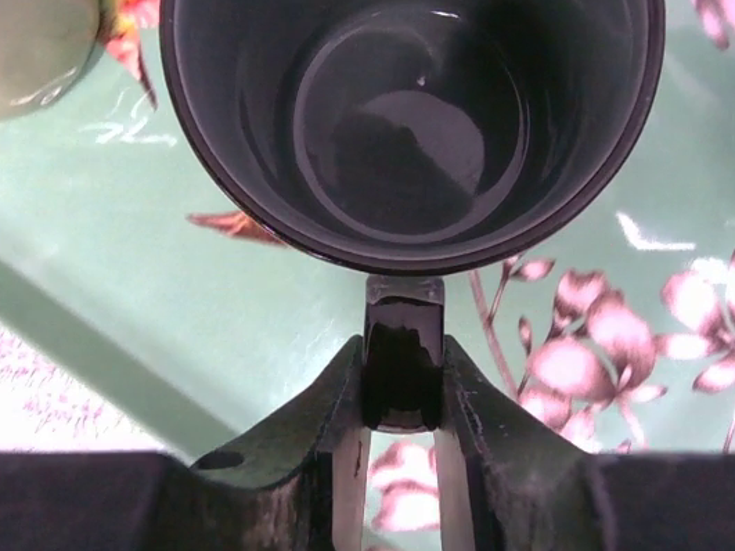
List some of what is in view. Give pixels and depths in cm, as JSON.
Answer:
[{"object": "dark green mug", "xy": [411, 100], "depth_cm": 16.0}]

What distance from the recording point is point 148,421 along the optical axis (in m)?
0.21

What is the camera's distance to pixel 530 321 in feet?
0.66

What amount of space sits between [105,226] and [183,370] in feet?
0.18

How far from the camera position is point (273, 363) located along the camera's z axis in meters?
0.21

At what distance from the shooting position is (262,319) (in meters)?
0.21

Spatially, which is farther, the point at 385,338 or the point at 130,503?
the point at 385,338

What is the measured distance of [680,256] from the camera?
0.19 m

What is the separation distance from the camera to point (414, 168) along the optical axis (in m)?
0.16

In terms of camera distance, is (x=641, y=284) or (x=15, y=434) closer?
(x=641, y=284)

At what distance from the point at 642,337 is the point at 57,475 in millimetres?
197

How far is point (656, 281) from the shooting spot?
0.637 ft

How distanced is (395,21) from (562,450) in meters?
0.12

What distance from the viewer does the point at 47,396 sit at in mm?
225

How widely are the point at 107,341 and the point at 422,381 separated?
0.14 metres

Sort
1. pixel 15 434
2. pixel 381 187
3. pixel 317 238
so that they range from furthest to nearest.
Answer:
pixel 15 434 → pixel 381 187 → pixel 317 238

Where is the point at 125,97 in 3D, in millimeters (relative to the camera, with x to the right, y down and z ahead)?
(-81, -60, 205)

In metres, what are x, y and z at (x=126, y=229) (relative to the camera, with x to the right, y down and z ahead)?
(-0.082, -0.016, 0.210)
